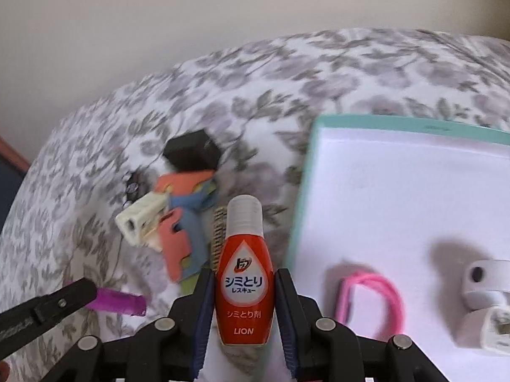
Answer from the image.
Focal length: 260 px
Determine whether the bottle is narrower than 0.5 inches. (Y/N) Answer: N
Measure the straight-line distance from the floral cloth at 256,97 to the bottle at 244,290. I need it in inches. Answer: 10.5 inches
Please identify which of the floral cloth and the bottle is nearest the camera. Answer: the bottle
